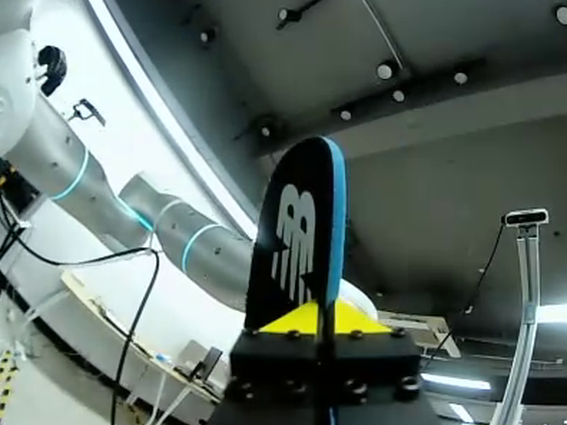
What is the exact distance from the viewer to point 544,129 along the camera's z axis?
1470mm

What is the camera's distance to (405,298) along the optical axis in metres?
3.79

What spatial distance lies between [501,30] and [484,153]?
985mm

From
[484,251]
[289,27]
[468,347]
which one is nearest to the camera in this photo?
[289,27]

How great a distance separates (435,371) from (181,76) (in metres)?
4.99

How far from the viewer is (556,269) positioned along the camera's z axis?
203.9cm

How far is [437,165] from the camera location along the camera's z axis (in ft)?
7.53

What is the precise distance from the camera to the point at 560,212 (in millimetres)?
1730

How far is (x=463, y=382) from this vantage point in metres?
3.22

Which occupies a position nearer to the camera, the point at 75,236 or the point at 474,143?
the point at 474,143

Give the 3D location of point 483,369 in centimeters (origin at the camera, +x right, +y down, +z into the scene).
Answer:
(255.3, 218.0, 296.4)

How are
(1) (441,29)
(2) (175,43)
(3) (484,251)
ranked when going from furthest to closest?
(2) (175,43)
(3) (484,251)
(1) (441,29)

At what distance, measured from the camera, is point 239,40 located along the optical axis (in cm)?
264.3

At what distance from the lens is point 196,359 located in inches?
119.23

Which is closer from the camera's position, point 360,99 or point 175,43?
point 360,99

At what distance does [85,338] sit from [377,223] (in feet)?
10.98

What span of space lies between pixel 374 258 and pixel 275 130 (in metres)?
1.96

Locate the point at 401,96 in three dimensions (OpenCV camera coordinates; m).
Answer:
(0.838, -0.837, 1.941)

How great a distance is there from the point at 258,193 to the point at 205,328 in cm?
165.4

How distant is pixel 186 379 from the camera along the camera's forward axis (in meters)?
2.58

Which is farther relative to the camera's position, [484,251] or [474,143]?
[484,251]

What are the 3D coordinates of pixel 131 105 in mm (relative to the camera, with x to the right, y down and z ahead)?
(-1668, -1102, 2795)

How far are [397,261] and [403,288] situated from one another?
54.2 centimetres
